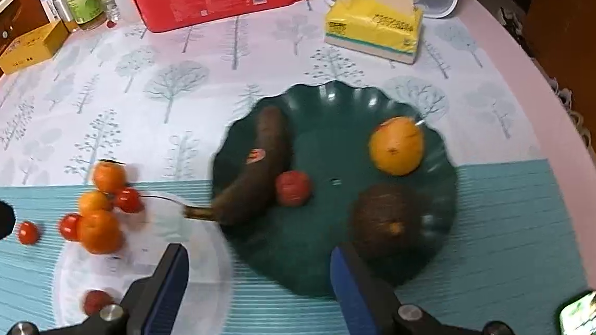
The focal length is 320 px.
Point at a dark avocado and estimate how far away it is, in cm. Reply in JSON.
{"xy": [384, 220], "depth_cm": 21.2}
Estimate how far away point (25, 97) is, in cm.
49.7
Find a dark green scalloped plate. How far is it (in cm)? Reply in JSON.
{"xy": [426, 252], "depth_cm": 23.1}
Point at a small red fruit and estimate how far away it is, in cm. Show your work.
Position in the image: (292, 187)
Endpoints: (275, 188), (312, 188)
Span in the image = 312 − 275 = 37 px
Real span ≈ 3.3 cm
Distance = focal length × real span ÷ span in the image = 320 × 3.3 ÷ 37 = 28.5 cm
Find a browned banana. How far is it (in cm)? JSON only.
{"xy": [258, 168], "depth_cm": 28.5}
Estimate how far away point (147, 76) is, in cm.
45.4
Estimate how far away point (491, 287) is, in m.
0.22
